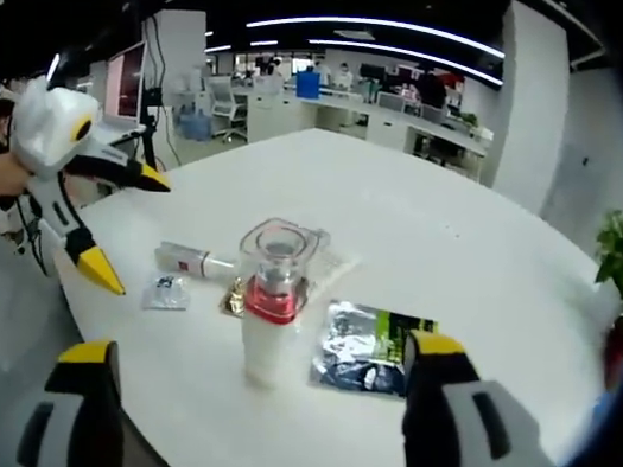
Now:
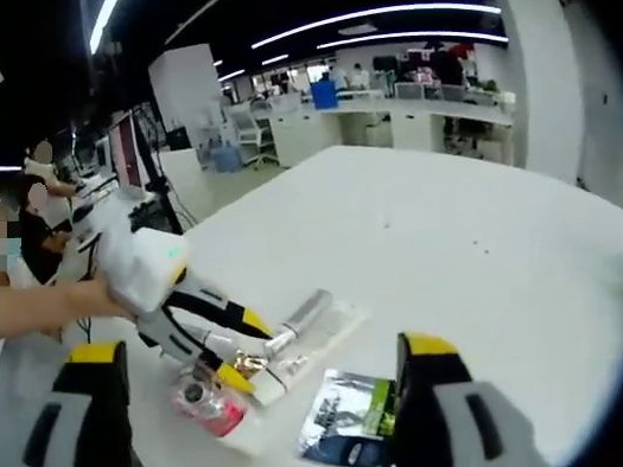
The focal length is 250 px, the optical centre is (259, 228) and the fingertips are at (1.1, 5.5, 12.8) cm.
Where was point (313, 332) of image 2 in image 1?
[319, 262]
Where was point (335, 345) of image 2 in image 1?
[338, 276]
